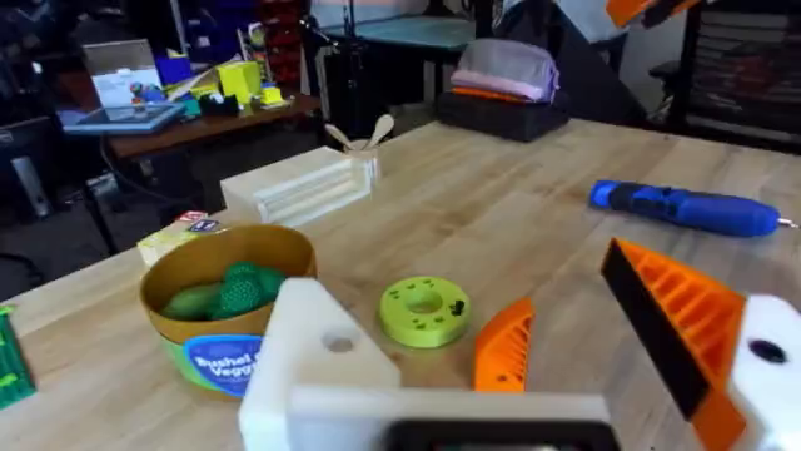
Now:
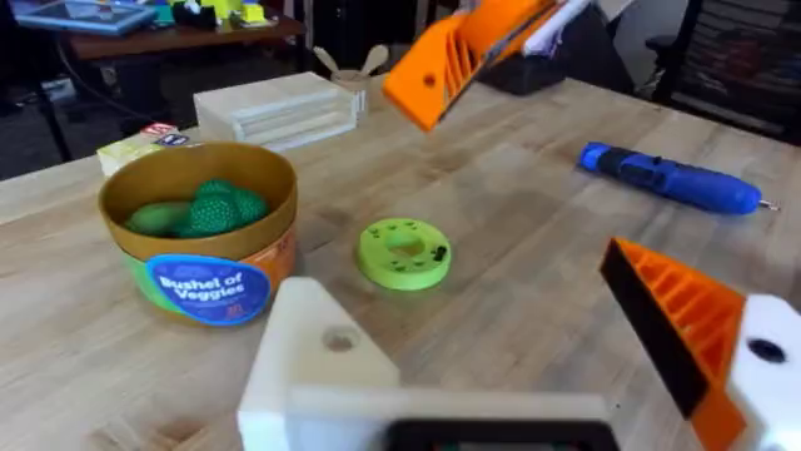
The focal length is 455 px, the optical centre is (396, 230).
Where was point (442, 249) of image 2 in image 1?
[460, 303]
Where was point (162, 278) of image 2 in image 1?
[197, 358]
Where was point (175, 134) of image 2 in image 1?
[206, 220]
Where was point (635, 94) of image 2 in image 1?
[646, 123]
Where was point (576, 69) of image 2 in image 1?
[581, 109]
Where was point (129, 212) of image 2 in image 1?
[166, 299]
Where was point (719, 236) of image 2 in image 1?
[742, 260]
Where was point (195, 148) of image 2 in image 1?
[222, 233]
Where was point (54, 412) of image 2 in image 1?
out of view
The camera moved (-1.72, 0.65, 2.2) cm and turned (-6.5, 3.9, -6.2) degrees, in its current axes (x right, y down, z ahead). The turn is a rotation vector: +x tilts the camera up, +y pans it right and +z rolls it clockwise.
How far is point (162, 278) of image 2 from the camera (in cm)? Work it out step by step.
Match in image 1: (197, 358)
Lens distortion: small
Corrected for the turn = (197, 358) rotated by (6.5, -3.9, 6.2) degrees = (154, 283)
Shift in x = 154 − 162 = -8 px, too small to triangulate
Depth by eye ≈ 30.6 cm
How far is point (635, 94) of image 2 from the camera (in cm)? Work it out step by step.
Match in image 1: (646, 123)
Lens distortion: small
Corrected for the turn = (646, 123) rotated by (6.5, -3.9, 6.2) degrees = (626, 98)
Shift in x = 626 − 635 = -9 px, too small to triangulate
Depth by eye ≈ 185.7 cm
